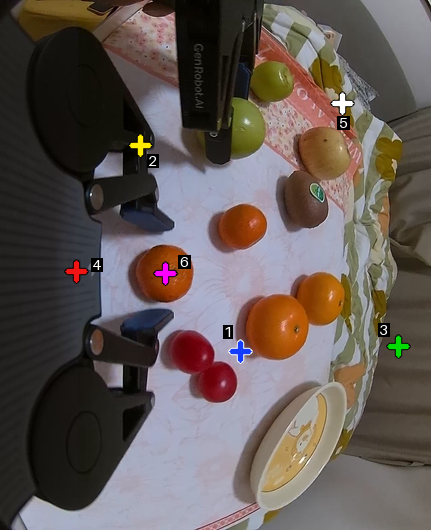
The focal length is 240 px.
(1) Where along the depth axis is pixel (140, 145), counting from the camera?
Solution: 7.7 cm
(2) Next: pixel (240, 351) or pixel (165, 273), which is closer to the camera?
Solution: pixel (165, 273)
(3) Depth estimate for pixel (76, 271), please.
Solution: 5.0 cm
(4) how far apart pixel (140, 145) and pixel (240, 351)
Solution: 18.9 cm
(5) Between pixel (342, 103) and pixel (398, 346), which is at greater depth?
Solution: pixel (398, 346)
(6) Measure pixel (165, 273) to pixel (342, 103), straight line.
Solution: 107.6 cm
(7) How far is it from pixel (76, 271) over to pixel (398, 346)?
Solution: 153.8 cm
